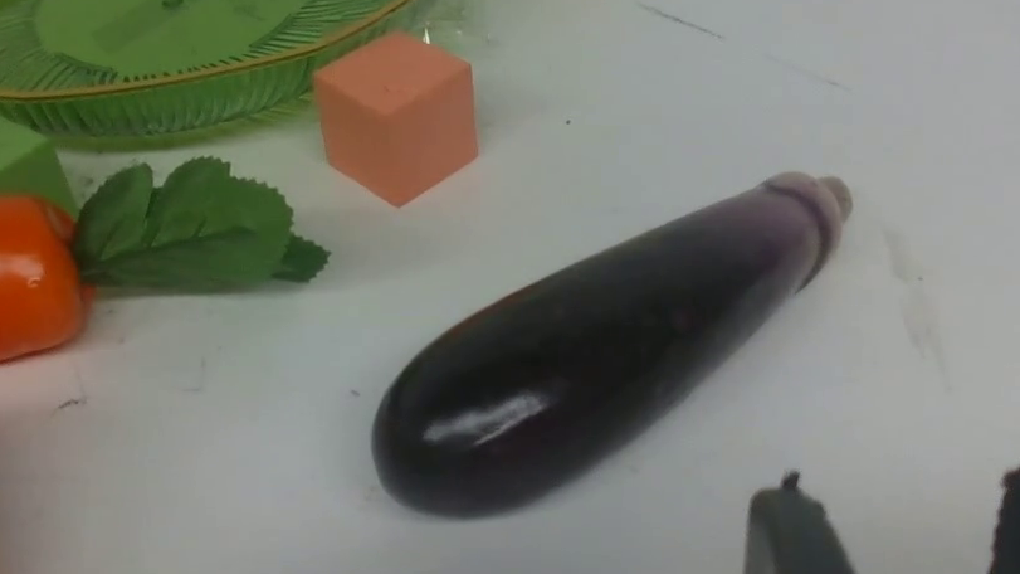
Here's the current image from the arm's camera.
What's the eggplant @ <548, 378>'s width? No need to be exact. ~4 cm.
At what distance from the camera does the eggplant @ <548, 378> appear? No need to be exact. ~25 cm.
